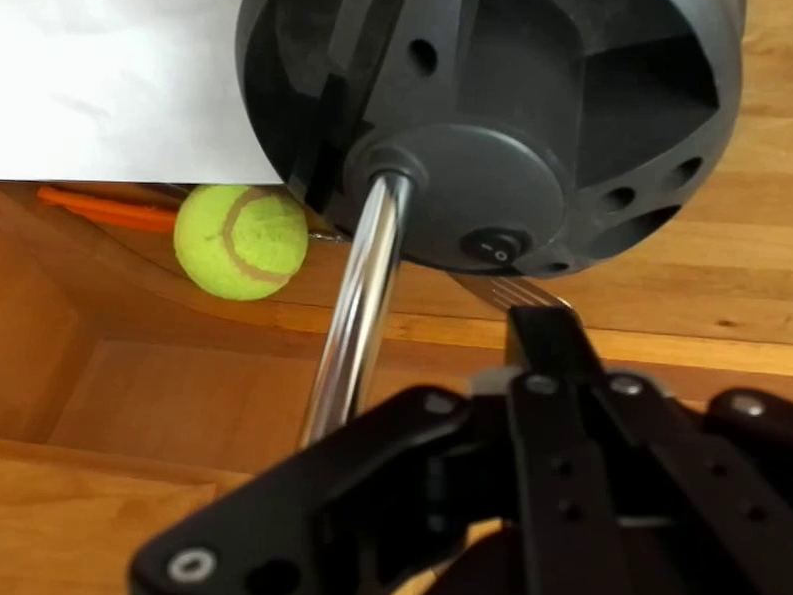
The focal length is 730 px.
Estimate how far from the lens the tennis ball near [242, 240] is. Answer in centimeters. approximately 33.0 cm
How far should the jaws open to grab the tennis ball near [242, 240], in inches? approximately 2.5 in
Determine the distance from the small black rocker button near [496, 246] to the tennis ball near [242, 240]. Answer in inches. approximately 5.7 in
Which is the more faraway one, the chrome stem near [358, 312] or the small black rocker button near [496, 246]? the small black rocker button
